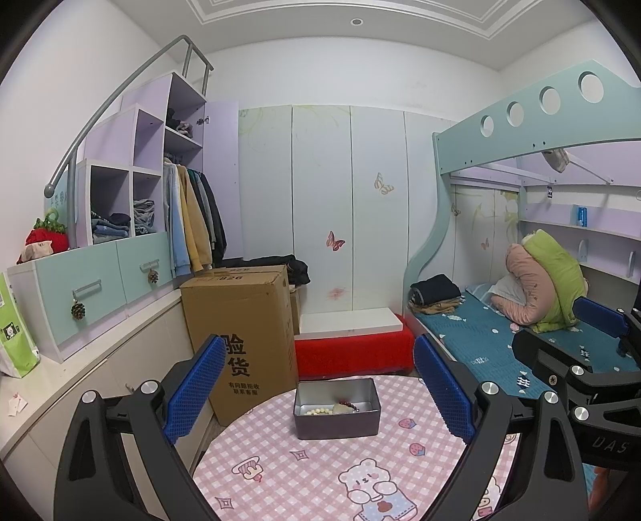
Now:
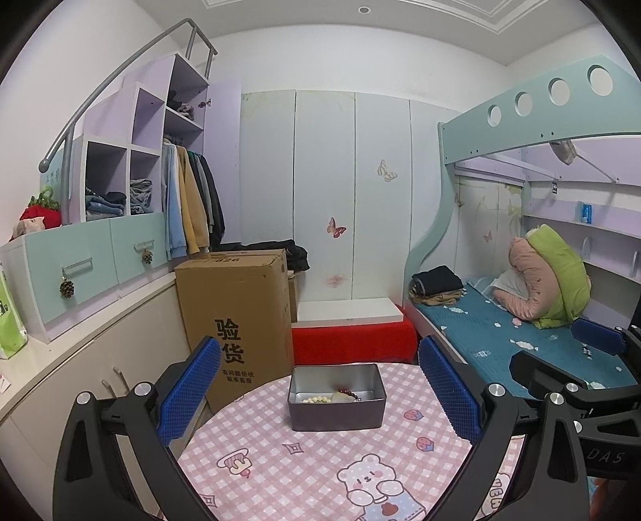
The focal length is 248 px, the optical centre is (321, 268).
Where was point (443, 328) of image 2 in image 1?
[441, 336]
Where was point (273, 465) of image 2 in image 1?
[282, 470]
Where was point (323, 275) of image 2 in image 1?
[324, 288]
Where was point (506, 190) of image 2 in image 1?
[502, 197]
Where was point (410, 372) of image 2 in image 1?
[405, 383]
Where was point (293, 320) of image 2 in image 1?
[296, 332]
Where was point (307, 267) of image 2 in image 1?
[307, 280]
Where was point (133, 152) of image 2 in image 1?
[135, 174]
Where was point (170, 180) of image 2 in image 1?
[172, 199]
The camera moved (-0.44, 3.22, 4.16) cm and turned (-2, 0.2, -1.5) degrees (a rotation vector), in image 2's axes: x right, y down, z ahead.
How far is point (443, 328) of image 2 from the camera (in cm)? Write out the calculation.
Match in image 1: (441, 336)
Lens distortion: too large to triangulate
Depth ≈ 118.7 cm
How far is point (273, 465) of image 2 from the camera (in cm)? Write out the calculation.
Match in image 1: (282, 470)
Lens distortion: too large to triangulate
Depth ≈ 26.1 cm
